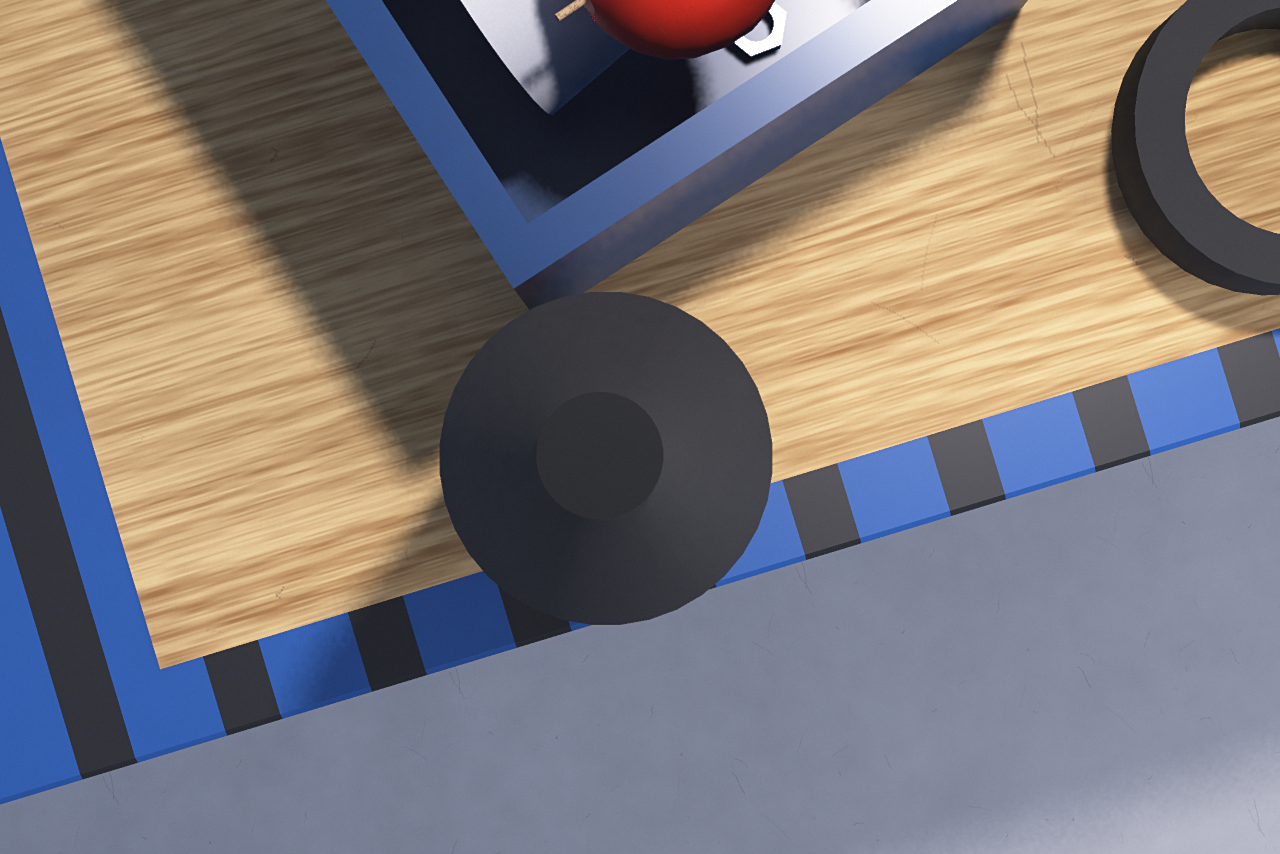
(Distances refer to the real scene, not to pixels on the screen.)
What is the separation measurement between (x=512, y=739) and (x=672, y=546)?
112.1cm

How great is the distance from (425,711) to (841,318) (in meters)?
0.895

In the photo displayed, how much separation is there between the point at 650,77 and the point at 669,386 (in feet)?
0.954

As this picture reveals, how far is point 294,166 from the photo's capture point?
3.208 ft

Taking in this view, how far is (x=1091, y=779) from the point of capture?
1814 millimetres

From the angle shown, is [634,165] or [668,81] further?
[668,81]

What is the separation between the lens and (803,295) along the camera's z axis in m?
0.976

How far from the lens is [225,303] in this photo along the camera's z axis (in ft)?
3.205

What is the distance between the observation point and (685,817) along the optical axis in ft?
5.957

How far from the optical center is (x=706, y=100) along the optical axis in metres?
0.974

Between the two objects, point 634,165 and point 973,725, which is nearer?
point 634,165

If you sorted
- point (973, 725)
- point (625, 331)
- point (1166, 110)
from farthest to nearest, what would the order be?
point (973, 725) → point (1166, 110) → point (625, 331)

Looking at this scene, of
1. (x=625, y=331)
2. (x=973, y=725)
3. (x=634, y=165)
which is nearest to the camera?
(x=625, y=331)

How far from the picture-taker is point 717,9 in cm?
82.1

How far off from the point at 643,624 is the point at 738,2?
102.7cm

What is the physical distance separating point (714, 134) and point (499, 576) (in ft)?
0.499

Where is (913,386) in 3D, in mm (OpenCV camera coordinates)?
(95, -14, 975)

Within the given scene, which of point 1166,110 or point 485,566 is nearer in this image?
point 485,566

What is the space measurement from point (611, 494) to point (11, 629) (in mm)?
380

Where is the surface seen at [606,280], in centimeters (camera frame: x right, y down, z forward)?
(-1.2, -5.1, 97.6)

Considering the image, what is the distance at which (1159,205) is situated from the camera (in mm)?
927

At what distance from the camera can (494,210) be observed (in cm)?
80.7

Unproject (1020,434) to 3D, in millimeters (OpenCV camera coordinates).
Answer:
(131, 3, 975)
